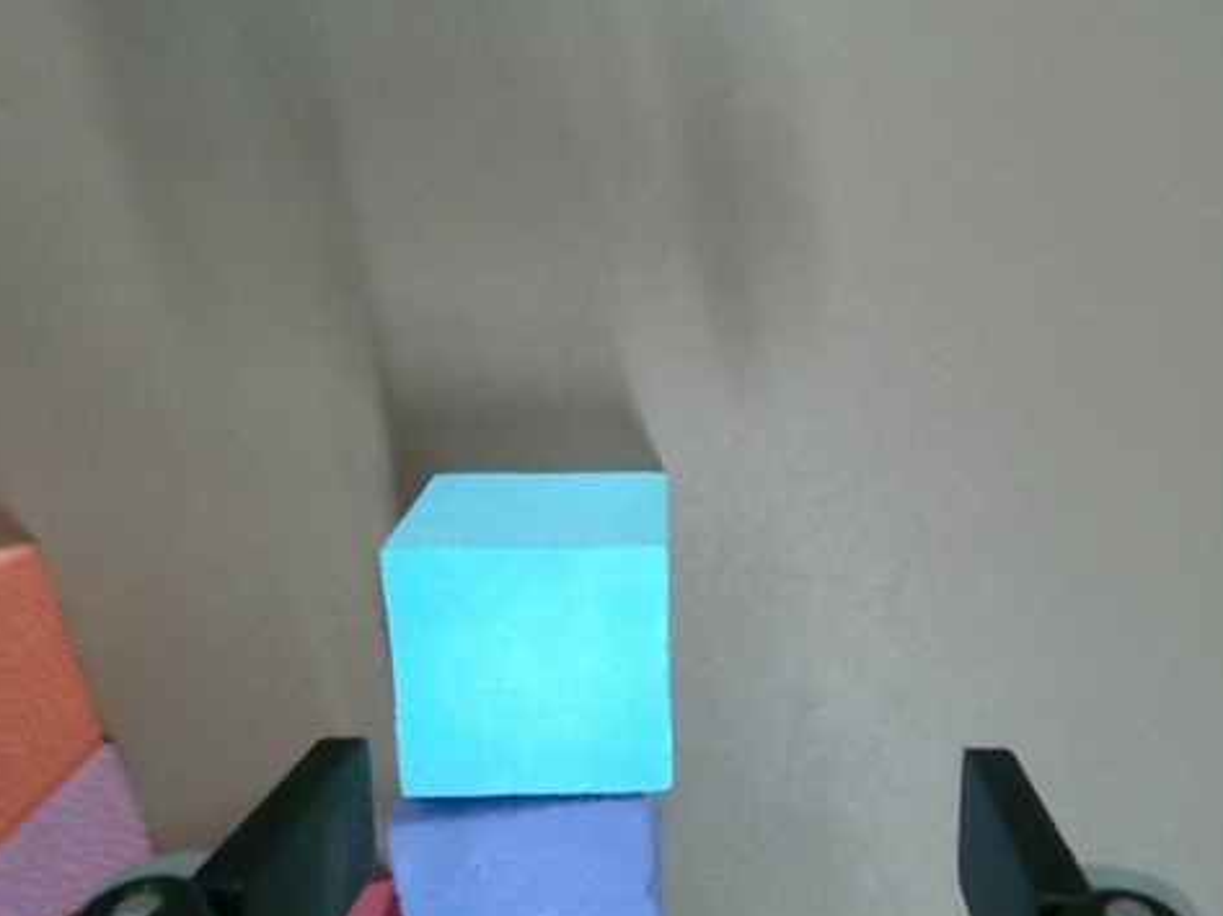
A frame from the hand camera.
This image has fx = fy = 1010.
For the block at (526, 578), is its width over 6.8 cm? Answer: No
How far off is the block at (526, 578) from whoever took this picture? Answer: 19.4 cm
